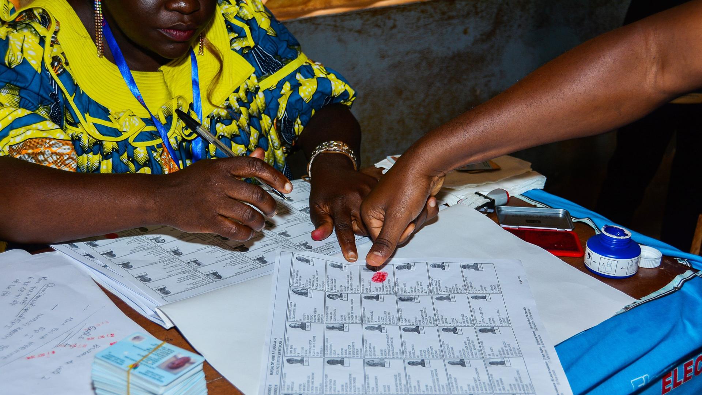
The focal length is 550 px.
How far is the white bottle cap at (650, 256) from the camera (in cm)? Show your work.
Edges: (648, 246), (648, 268)
Actual size ≈ 4.0 cm
Apparent size = 268 − 246 = 22 px
Depth = focal length × actual size ÷ apparent size = 550 × 4.0 ÷ 22 = 100.0 cm
